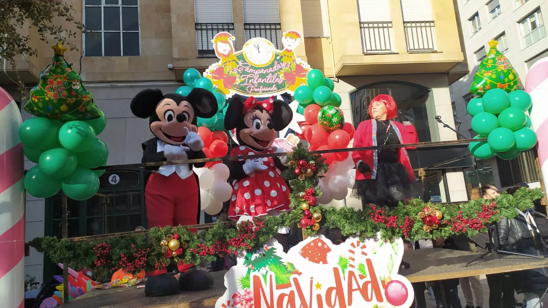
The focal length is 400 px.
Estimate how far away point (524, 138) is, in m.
3.463
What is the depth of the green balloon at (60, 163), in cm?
259.8
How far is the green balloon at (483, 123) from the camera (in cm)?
366.8
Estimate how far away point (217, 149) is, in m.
5.090
